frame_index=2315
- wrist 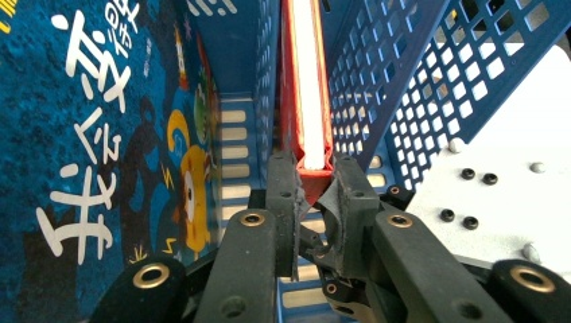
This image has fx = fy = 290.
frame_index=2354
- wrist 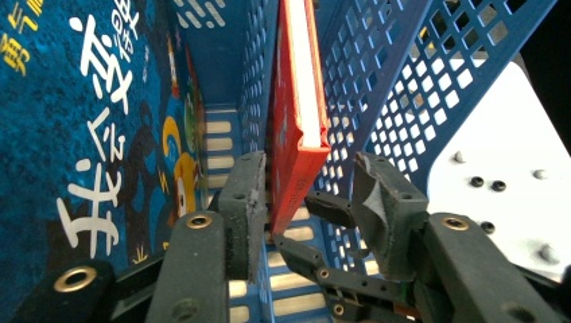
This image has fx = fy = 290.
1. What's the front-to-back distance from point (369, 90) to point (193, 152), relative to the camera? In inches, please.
1.5
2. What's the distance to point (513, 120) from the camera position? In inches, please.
18.3
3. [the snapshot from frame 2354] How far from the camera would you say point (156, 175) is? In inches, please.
6.0
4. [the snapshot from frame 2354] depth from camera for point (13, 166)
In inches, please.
2.5
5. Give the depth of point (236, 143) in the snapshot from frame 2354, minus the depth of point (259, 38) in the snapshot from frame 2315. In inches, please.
4.9
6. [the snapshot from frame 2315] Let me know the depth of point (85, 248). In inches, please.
3.5
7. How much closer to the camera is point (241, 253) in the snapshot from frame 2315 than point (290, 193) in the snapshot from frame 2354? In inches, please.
3.4
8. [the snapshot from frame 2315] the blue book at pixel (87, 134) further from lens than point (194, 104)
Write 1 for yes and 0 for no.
0
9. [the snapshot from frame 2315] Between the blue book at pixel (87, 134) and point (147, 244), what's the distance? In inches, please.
2.4
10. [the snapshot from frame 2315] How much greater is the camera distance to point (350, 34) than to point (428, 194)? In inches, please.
5.7
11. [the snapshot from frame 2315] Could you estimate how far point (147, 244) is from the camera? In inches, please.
5.2
